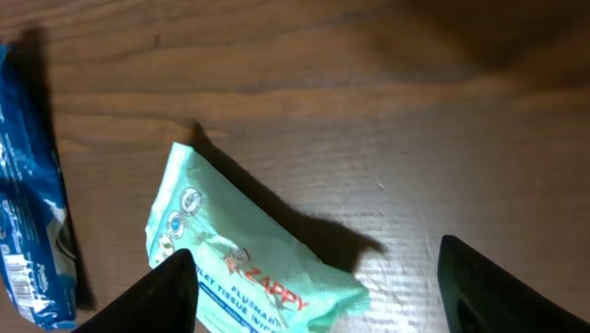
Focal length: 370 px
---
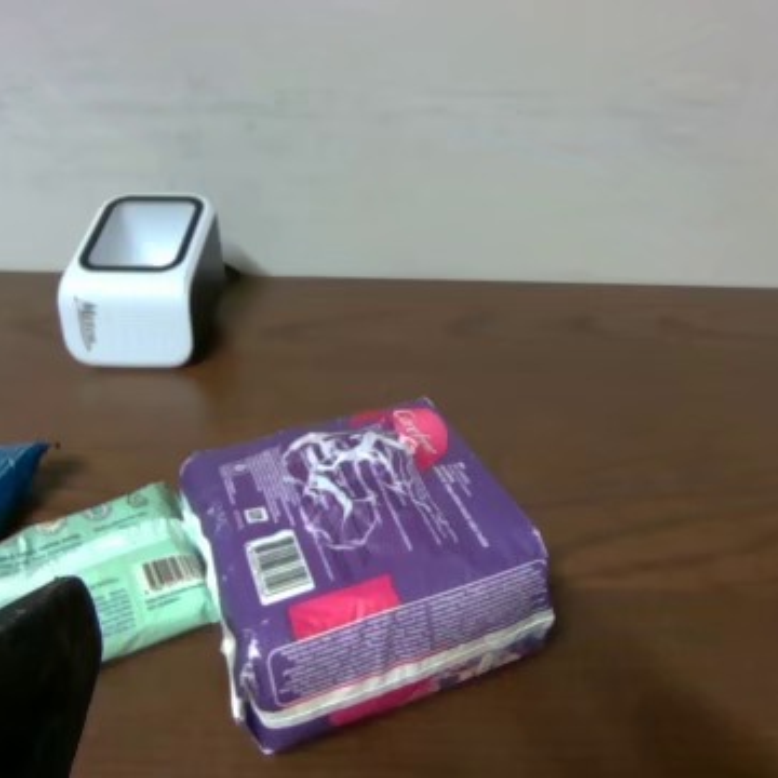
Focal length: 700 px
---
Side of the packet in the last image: left.
